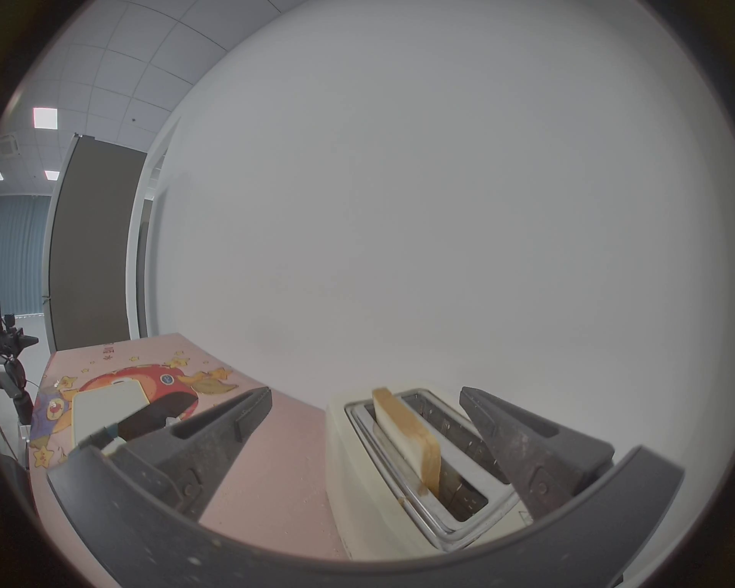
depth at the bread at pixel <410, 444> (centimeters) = 10.4
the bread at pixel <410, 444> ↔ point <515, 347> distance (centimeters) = 23.8
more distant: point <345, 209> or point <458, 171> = point <345, 209>
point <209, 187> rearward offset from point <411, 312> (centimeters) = 23.7
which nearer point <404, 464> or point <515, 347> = point <404, 464>
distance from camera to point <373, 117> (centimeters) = 31.5
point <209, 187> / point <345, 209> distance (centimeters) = 60.3
